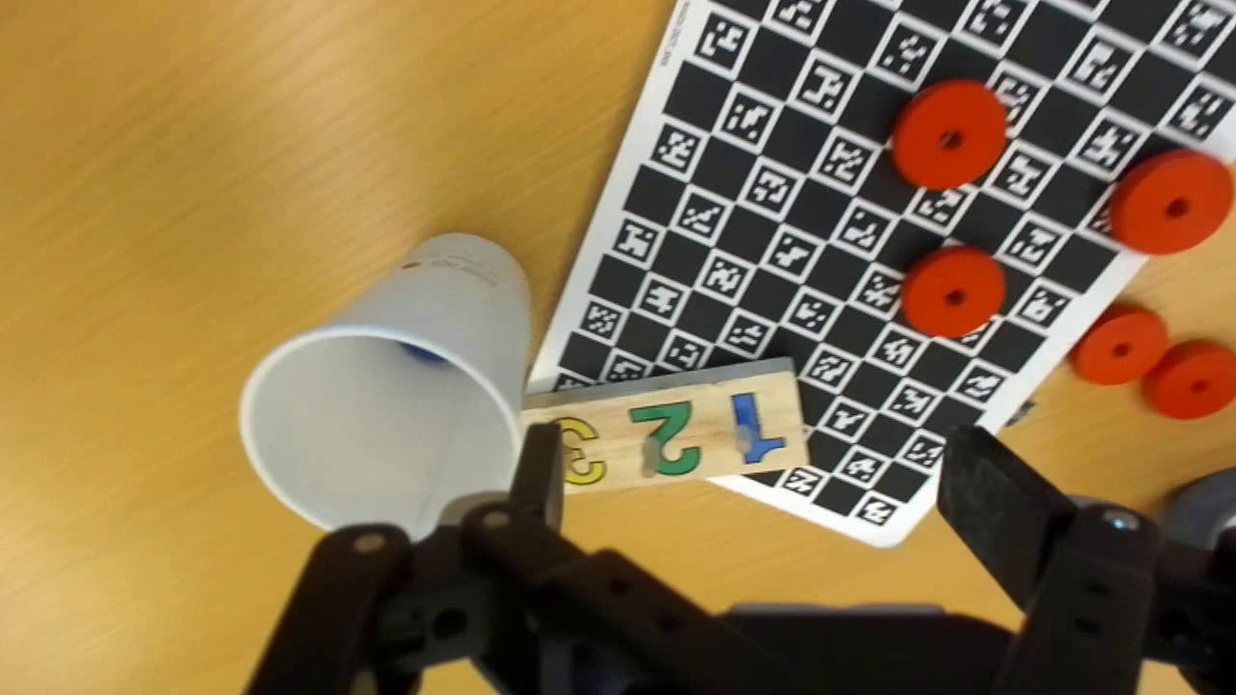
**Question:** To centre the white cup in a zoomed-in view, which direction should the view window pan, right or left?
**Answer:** left

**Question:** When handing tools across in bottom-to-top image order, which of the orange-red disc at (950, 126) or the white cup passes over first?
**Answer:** the white cup

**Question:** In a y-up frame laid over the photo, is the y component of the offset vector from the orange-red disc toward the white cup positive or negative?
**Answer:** negative

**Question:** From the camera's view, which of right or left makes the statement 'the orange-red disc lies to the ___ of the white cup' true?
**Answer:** right

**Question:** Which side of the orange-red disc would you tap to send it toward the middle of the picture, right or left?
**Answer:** right

